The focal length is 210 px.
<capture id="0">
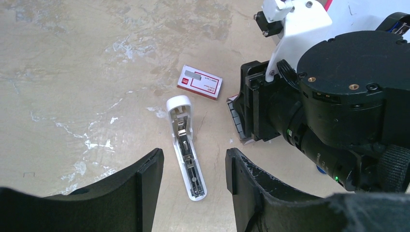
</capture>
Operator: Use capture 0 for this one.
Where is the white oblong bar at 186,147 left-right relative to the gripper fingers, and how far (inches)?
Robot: 0.9 in left
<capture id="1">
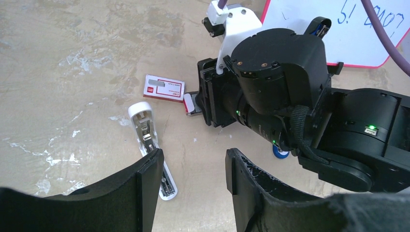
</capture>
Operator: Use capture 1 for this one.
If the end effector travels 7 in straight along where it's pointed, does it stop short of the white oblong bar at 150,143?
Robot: No
